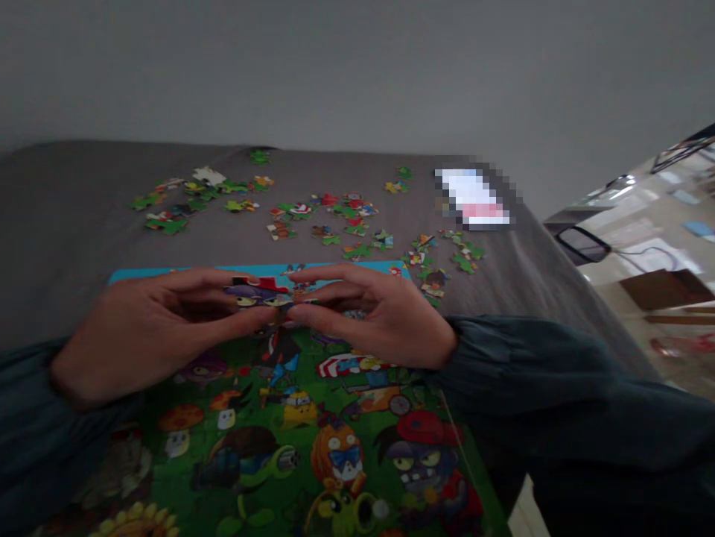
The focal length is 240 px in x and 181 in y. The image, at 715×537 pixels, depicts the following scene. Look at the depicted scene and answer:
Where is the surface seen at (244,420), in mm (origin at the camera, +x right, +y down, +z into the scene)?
(-84, 151, 171)

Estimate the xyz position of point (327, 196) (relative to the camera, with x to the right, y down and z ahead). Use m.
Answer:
(-0.043, -0.132, 0.328)

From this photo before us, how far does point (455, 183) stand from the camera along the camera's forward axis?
15.93 inches

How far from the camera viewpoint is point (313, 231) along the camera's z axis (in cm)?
28.9

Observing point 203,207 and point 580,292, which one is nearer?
point 203,207

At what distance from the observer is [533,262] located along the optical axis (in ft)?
1.14

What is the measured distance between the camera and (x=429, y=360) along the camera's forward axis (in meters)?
0.16

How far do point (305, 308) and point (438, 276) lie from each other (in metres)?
0.19

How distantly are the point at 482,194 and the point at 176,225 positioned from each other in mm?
450

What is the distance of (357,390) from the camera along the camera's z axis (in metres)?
0.20

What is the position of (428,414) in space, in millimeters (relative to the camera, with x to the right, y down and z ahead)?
(58, 164, 205)

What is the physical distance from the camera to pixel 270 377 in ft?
0.63

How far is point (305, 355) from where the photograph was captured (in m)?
0.21

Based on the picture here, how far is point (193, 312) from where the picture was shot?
17.3 centimetres

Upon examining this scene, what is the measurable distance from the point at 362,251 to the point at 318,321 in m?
0.16

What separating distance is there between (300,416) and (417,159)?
0.48m

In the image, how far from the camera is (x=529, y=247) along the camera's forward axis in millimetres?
362

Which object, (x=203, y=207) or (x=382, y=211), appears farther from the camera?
(x=382, y=211)

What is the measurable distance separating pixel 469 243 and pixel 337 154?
0.892 feet

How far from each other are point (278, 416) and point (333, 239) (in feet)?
0.76
